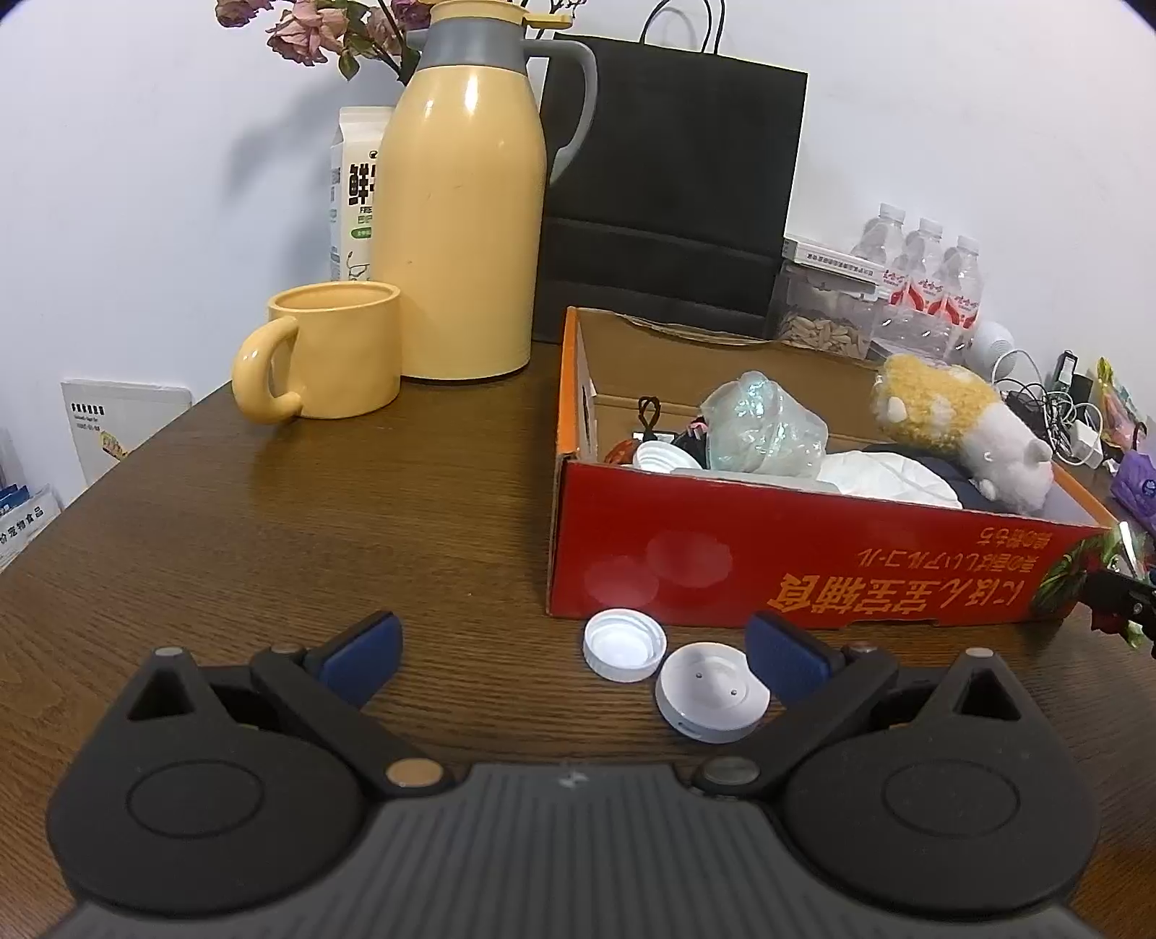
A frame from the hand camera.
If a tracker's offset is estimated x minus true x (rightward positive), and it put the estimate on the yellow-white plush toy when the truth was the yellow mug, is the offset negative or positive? positive
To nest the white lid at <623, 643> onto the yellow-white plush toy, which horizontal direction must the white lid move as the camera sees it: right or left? right
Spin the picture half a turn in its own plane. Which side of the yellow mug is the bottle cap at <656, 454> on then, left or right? left
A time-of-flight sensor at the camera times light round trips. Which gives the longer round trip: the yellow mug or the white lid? the yellow mug
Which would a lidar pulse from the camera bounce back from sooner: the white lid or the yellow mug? the white lid
